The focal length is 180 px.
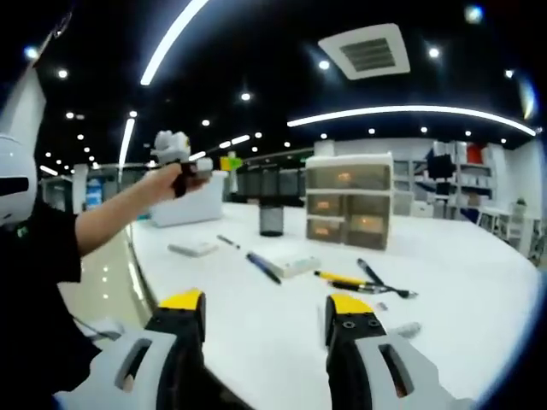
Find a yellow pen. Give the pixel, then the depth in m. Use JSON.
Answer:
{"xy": [340, 278], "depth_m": 0.260}

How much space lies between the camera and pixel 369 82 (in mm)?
2111

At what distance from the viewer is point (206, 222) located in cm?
82.5

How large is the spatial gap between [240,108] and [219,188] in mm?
3461

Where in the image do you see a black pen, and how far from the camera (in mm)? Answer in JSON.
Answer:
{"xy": [369, 274], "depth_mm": 262}

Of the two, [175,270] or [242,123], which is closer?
[175,270]

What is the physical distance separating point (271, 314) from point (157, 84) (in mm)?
3577

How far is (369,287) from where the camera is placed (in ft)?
0.725

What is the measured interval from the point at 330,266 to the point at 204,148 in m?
5.877

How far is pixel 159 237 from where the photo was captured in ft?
1.779

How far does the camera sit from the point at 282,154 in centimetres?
574.1

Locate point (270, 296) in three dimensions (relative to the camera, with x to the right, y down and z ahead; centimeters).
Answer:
(0.3, 12.0, 23.5)

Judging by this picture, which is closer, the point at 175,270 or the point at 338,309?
the point at 338,309

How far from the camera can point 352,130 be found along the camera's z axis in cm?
452.8

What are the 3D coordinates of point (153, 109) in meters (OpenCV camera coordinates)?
(-2.509, -2.223, 2.913)

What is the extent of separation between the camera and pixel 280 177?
5659 mm

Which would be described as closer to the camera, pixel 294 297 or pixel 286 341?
pixel 286 341

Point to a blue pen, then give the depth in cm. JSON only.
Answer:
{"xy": [261, 268], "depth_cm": 32.3}

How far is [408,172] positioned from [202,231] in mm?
5077

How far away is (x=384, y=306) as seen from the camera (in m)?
0.166
